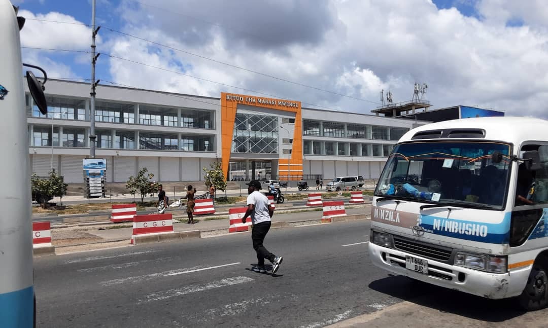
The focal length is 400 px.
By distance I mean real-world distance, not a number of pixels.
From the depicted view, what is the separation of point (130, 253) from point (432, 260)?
7.67 metres

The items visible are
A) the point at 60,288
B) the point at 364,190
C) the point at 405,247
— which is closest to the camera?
the point at 405,247

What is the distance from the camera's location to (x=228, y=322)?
16.8 feet

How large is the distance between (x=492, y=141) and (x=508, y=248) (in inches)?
55.5

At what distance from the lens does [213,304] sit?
230 inches

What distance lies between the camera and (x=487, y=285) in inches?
187

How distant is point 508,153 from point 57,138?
50598 millimetres

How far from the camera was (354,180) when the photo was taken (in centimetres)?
5312

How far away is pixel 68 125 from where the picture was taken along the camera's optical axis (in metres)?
47.0

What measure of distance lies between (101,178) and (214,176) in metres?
11.3

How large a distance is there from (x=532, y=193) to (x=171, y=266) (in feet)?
21.9

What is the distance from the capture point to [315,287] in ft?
22.1

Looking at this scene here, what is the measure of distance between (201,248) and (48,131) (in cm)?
4384

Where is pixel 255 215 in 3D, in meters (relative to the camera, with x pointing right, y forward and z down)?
(-0.35, 7.66, 0.99)

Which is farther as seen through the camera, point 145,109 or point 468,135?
point 145,109

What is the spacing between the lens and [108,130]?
50.7 metres

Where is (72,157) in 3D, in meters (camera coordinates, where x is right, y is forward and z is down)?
(-24.36, 48.41, -0.80)

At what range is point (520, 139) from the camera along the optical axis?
5.27m

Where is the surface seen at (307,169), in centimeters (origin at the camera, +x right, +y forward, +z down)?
(580, 6875, 96)

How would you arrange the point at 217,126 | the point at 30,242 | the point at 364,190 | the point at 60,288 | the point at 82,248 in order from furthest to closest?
the point at 217,126
the point at 364,190
the point at 82,248
the point at 60,288
the point at 30,242

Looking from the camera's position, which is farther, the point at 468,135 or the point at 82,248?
the point at 82,248

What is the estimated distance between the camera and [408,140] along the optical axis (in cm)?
636

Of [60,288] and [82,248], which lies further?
[82,248]
